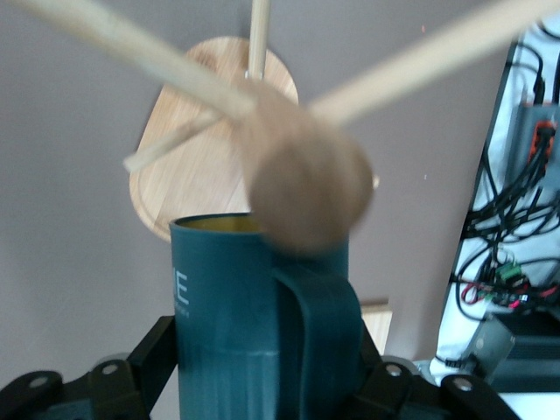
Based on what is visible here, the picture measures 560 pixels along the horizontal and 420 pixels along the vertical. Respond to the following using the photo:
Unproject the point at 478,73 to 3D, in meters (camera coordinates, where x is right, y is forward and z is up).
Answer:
(0.206, 0.355, 0.148)

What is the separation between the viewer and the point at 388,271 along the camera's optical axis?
17.60 inches

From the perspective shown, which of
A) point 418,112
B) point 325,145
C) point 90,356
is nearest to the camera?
point 325,145

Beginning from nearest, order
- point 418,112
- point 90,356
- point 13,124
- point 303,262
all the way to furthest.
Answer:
point 303,262 → point 13,124 → point 418,112 → point 90,356

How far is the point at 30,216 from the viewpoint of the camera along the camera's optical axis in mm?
347

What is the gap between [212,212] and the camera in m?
0.366

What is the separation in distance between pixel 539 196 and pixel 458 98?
18.0cm

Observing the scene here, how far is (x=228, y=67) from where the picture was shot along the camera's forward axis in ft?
1.004

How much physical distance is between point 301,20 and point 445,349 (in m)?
0.521

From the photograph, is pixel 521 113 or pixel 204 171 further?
pixel 521 113

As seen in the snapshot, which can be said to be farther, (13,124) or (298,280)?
(13,124)

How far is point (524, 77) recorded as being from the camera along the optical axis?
36.9 centimetres

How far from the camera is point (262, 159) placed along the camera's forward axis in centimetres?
6.1

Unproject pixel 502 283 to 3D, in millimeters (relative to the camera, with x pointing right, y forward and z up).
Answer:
(313, 478, -98)

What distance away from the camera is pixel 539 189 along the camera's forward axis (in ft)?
1.370

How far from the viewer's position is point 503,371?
50.0 centimetres

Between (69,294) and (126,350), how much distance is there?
10.7 centimetres

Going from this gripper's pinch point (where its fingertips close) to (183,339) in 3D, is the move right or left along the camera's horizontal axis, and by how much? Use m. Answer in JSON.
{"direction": "left", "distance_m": 0.027}

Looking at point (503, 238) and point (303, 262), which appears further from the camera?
point (503, 238)

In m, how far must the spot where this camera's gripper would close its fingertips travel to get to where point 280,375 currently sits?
0.056

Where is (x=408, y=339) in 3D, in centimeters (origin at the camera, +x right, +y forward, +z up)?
(18.9, 50.8, -19.0)

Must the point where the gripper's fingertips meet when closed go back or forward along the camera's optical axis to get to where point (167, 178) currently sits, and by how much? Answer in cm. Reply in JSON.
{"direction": "forward", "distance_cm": 17.9}

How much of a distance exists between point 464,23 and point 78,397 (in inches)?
16.16

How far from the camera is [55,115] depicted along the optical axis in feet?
1.021

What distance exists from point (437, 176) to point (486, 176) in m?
0.066

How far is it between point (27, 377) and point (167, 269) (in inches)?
11.98

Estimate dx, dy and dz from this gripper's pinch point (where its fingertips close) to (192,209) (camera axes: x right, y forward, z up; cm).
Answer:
(-8.5, 19.7, 6.7)
